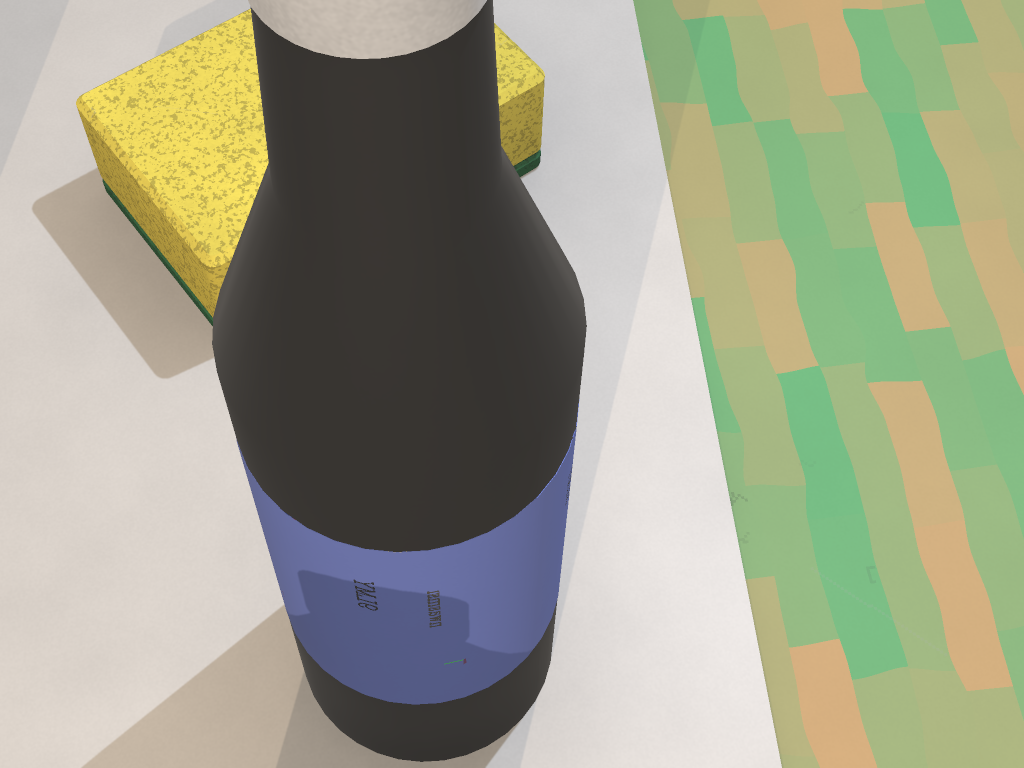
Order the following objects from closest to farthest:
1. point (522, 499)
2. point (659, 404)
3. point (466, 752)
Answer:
point (522, 499) → point (466, 752) → point (659, 404)

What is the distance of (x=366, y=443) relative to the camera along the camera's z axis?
21.9cm

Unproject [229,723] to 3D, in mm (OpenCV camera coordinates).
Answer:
(-66, 79, 347)

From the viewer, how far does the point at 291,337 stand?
21.2 cm

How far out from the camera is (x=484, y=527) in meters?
0.244

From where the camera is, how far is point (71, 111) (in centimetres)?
44.1

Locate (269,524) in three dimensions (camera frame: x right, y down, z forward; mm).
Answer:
(-43, 25, 263)

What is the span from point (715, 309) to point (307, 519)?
194mm

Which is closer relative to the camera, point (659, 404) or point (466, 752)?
point (466, 752)

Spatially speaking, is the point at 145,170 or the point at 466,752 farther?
the point at 145,170

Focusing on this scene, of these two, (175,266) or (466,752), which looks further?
(175,266)

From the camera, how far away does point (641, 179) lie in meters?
0.432

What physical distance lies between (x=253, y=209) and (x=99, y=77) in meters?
0.257

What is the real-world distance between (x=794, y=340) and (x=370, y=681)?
16.5 centimetres

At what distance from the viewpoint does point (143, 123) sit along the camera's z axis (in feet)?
1.277

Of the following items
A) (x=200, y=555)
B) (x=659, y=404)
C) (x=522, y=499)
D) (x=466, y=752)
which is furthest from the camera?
(x=659, y=404)

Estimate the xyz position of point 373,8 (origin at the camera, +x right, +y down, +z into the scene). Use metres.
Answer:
(-0.015, -0.040, 0.161)

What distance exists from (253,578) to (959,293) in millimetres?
207

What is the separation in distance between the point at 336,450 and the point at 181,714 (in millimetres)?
152

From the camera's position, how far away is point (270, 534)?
269mm

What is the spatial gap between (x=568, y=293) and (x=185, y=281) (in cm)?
19.4

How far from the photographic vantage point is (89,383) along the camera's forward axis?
39.3 centimetres

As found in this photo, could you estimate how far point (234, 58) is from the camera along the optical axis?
0.401 meters
